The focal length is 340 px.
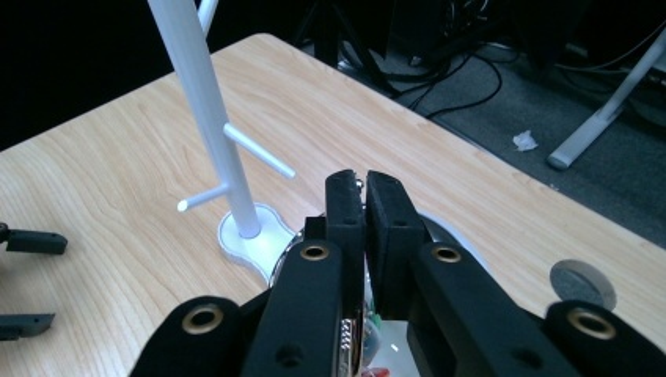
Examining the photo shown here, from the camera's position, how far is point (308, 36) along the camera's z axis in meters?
1.48

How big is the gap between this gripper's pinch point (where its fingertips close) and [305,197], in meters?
0.24

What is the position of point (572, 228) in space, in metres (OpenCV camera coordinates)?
(0.226, 0.038, 0.319)

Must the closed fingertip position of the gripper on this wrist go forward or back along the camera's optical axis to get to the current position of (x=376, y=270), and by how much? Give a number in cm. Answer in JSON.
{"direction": "back", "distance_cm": 2.9}

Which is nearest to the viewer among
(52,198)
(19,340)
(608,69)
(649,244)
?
(19,340)

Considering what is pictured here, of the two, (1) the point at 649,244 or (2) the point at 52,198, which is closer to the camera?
(1) the point at 649,244

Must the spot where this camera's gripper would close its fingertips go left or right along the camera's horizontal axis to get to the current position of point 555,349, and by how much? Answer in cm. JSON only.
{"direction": "right", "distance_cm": 2.3}

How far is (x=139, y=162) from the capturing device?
0.39 metres

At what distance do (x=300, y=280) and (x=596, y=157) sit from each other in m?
1.56

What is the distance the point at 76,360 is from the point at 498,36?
205.0 cm

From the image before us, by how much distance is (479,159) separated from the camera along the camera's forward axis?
37.7 centimetres

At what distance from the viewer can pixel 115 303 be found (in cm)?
28.6

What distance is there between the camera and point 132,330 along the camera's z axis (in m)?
0.27

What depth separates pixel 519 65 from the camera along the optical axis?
64.23 inches

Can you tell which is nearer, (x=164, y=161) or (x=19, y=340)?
(x=19, y=340)

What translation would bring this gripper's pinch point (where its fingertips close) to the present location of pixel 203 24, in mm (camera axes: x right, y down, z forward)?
(-78, -94, 69)

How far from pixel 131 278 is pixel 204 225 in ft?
0.25

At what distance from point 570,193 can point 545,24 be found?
68.3 centimetres

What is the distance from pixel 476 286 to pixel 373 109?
392mm

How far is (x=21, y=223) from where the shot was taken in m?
0.34

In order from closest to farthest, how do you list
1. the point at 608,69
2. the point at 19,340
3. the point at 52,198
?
the point at 19,340 → the point at 52,198 → the point at 608,69

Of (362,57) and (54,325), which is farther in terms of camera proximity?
(362,57)

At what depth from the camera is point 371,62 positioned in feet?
4.79

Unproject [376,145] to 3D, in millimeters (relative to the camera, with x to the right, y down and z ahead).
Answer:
(50, -49, 394)

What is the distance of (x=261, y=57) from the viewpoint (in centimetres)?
51.6

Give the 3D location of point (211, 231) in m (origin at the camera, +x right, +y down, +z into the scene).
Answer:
(-0.116, 0.042, 0.327)

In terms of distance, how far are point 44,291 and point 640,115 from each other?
1.91m
